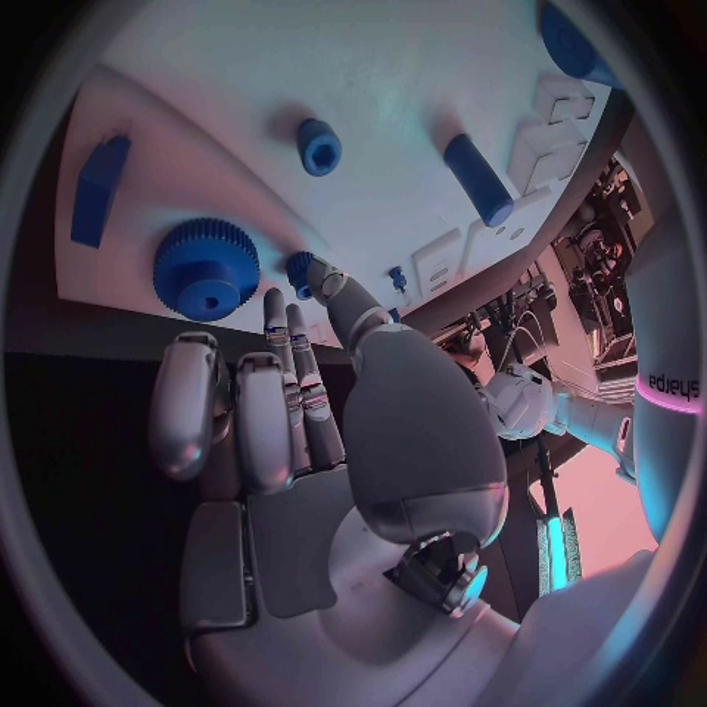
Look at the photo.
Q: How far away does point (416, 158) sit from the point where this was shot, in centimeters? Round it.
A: 8 cm.
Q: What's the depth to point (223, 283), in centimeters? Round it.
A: 9 cm.
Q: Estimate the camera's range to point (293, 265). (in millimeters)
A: 123 mm.
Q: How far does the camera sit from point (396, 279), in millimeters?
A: 190 mm.
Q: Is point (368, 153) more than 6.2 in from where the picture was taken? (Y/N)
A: N.
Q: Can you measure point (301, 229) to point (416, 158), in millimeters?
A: 71 mm.
